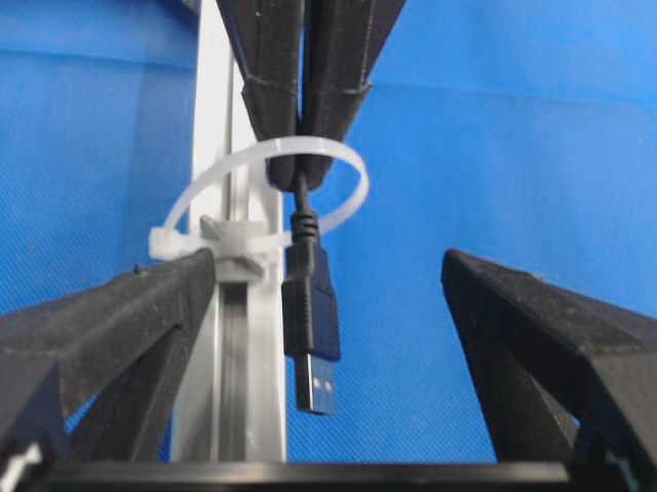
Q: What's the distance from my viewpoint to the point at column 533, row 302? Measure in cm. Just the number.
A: 10.5
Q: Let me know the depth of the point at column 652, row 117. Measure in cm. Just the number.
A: 28.6
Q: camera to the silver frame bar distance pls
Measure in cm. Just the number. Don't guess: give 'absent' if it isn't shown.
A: 17.3
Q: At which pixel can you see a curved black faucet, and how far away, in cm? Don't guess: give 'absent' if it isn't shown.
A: absent
